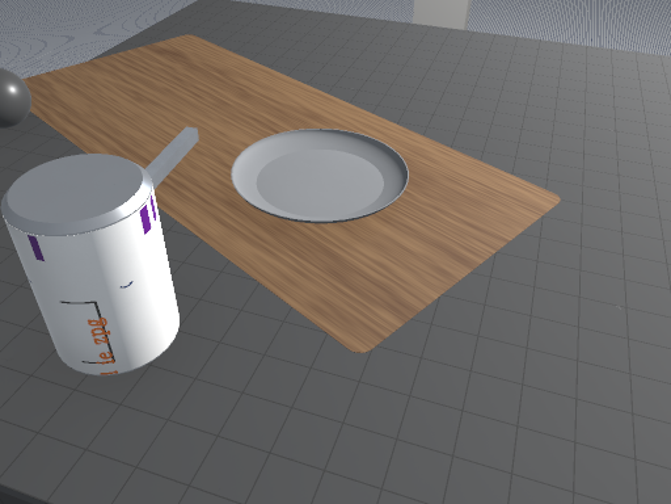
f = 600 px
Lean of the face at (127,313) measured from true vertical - 0 degrees
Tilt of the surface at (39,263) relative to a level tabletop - 90 degrees
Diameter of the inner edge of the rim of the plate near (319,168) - 14.9 cm
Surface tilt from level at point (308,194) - 0 degrees
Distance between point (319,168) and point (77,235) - 28.0 cm
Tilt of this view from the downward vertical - 51 degrees
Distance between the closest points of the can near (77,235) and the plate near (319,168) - 10.6 cm
